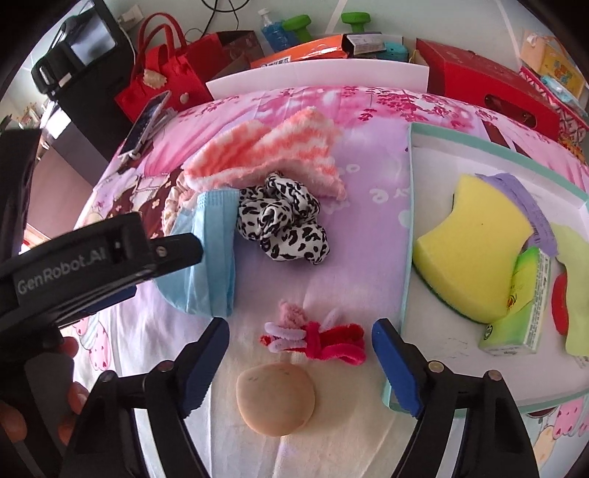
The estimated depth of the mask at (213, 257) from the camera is 14.3 cm.
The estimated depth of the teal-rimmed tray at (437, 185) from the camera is 16.6 cm.
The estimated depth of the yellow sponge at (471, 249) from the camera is 10.9 cm.
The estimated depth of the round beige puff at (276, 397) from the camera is 11.4 cm.
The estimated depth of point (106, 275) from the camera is 5.1 cm.
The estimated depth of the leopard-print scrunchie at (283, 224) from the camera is 13.5 cm.
